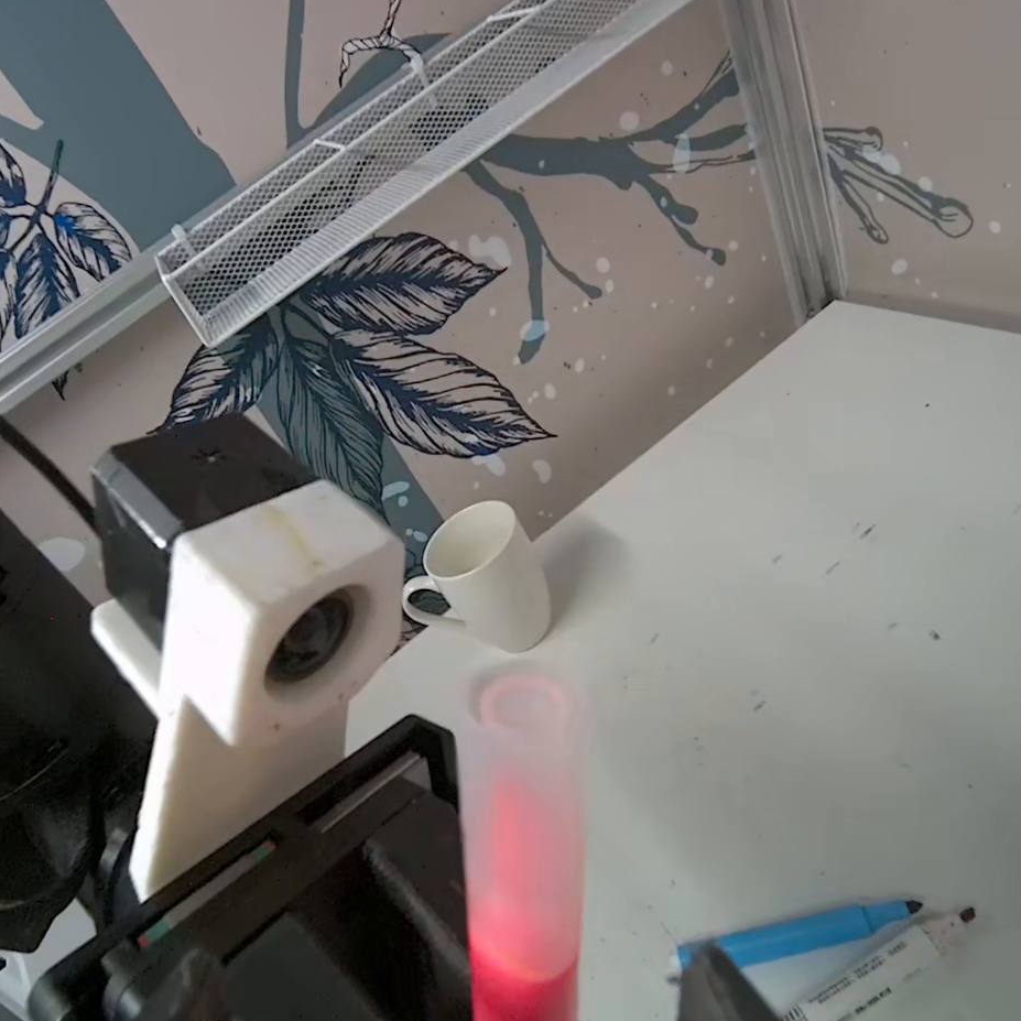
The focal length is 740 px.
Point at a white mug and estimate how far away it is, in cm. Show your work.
Position in the image: (481, 557)
Edges: (468, 630), (509, 506)
Apparent size = √((509 - 468)² + (630 - 506)²) = 131 px
True size ≈ 9.8 cm
Distance from the camera = focal length × true size / apparent size = 740 × 9.8 / 131 = 55.4 cm
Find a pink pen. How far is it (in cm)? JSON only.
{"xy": [518, 731], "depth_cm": 8.1}
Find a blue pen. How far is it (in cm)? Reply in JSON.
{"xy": [826, 930], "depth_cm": 36.7}
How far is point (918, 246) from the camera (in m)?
0.670
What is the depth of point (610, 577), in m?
0.632
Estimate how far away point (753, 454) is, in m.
0.645
